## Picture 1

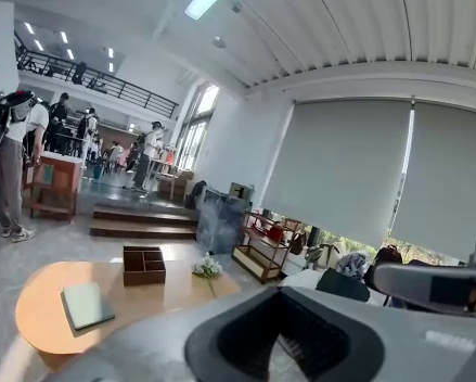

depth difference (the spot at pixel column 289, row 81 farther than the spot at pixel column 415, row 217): 1.23 m.
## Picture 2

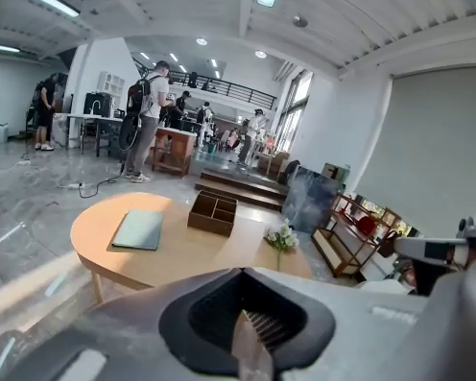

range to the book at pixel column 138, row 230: 0.45 m.
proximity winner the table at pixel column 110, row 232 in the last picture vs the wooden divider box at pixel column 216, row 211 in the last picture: The table.
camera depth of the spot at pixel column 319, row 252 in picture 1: 1.49 m.
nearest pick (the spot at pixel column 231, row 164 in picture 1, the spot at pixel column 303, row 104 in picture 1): The spot at pixel column 303, row 104 in picture 1.
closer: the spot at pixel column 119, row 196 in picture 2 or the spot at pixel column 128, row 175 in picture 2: The spot at pixel column 119, row 196 in picture 2.
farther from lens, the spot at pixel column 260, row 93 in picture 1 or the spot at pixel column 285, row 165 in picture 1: The spot at pixel column 260, row 93 in picture 1.
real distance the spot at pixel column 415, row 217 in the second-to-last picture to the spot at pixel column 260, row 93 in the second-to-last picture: 2.97 m.
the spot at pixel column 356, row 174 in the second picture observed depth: 1.54 m.
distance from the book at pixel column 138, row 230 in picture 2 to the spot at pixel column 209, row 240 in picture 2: 0.27 m.
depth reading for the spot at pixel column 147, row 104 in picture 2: 1.41 m.
